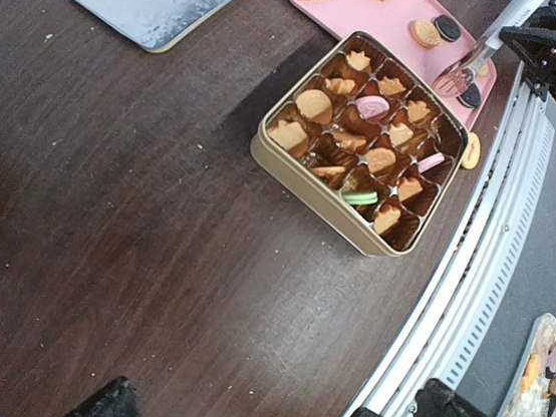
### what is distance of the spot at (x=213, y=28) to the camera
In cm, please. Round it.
35

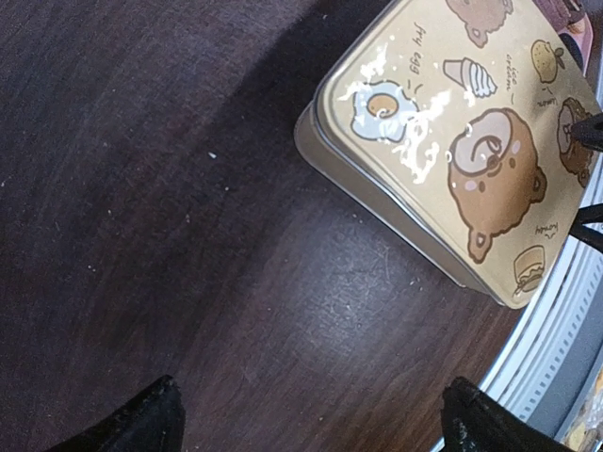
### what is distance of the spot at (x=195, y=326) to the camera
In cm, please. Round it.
18

